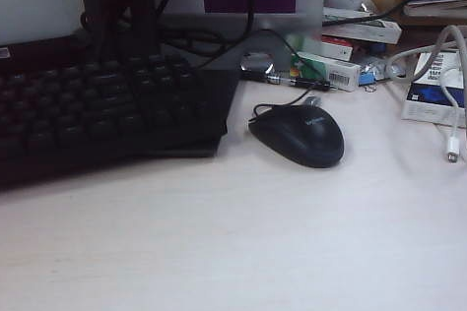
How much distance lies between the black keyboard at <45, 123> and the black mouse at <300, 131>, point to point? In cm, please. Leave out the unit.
21.7
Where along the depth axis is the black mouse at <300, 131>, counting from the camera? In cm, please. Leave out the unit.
40.7
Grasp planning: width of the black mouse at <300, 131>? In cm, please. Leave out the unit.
8.6
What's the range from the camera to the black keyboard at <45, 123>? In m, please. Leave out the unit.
0.380
